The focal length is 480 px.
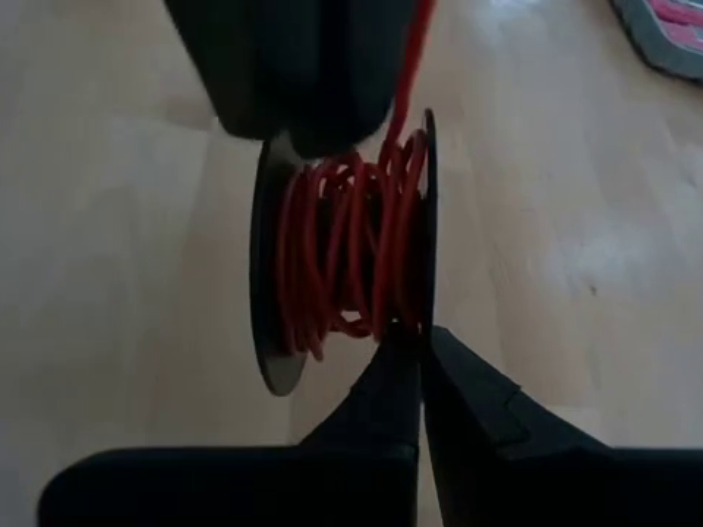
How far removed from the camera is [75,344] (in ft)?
0.496

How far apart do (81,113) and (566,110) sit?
0.273m

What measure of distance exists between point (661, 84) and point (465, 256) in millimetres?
281

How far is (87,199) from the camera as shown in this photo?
176 mm

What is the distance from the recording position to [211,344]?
0.535 ft

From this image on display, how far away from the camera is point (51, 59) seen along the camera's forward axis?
203 mm

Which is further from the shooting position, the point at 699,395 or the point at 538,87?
the point at 538,87

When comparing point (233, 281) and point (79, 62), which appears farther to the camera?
point (79, 62)

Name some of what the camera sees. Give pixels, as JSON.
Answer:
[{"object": "black spool", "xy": [268, 293]}, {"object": "red wire", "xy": [340, 256]}]

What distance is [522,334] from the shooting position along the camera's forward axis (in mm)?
203

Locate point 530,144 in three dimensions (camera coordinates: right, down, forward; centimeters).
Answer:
(10.5, -7.0, 27.3)

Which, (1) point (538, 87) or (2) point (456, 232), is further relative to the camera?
(1) point (538, 87)

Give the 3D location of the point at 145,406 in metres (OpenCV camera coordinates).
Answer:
(-0.063, 0.044, 0.148)

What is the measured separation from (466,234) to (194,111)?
0.134m

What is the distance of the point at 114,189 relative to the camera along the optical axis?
182 millimetres

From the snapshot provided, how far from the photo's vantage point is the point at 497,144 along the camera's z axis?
0.862 ft

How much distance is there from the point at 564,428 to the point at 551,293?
0.172 m

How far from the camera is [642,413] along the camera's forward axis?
0.200 m
